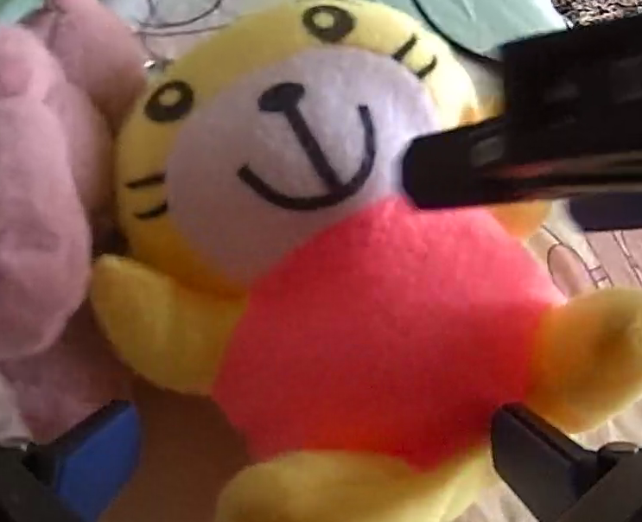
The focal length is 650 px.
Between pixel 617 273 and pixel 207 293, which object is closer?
pixel 207 293

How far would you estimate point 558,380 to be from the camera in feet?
0.450

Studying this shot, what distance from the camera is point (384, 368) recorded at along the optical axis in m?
0.139

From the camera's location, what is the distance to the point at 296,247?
14.9 centimetres

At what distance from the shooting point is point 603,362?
0.132 m

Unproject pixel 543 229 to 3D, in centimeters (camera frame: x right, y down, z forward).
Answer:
(9.0, -1.3, 25.0)

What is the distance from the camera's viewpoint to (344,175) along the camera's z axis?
0.488 ft

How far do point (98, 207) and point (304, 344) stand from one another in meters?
0.074

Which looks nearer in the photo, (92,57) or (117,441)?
(117,441)

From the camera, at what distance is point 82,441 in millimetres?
106

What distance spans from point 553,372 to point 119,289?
0.106 m

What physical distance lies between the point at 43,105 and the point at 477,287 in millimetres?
119

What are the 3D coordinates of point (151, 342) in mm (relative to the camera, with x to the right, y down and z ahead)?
(-42, 20, 156)

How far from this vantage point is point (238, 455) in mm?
197

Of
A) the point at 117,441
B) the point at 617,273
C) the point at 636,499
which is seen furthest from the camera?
the point at 617,273

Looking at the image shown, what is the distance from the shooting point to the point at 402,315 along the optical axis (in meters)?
0.139

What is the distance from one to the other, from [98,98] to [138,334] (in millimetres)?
82
